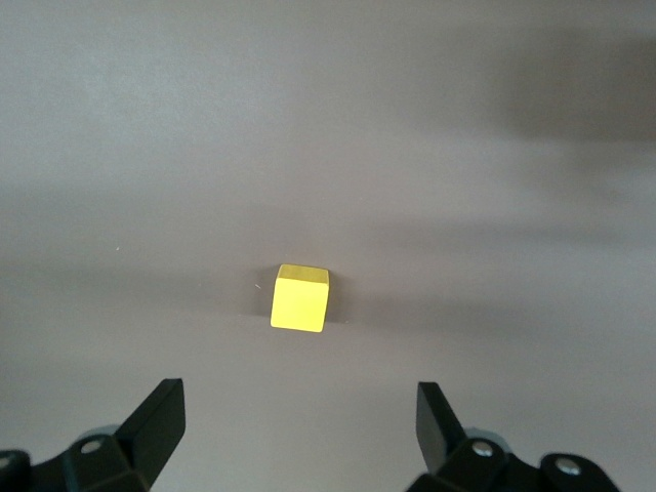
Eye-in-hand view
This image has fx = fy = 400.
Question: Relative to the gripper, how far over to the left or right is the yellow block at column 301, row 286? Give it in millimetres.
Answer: 14 millimetres left

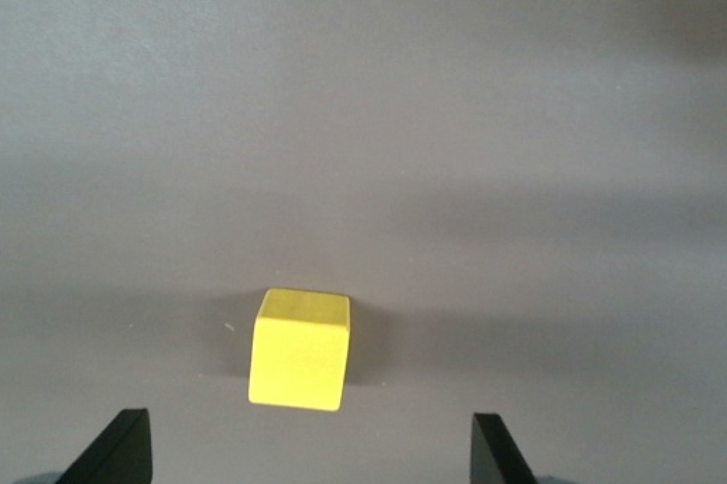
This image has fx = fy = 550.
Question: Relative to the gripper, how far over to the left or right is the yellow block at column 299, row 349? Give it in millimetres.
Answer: 15 millimetres left

